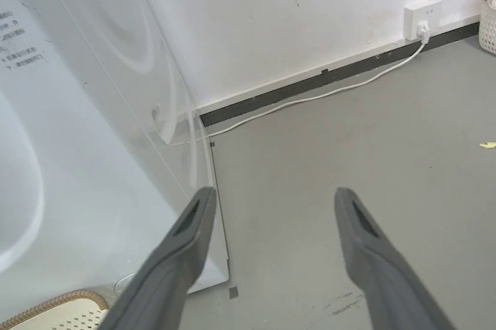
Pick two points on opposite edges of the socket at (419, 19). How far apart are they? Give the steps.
Actual size ≈ 10.5 cm
Edge pixels: (404, 19), (439, 19)
Apparent size = 439 − 404 = 35 px
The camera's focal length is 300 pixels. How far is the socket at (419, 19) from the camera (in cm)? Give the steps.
Distance = focal length × actual size / apparent size = 300 × 10.5 / 35 = 90.0 cm
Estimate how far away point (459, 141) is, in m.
0.70
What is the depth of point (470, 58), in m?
0.89
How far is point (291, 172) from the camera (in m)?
0.76
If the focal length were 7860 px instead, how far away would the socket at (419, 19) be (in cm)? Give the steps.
Distance = focal length × actual size / apparent size = 7860 × 10.5 / 35 = 2358.0 cm
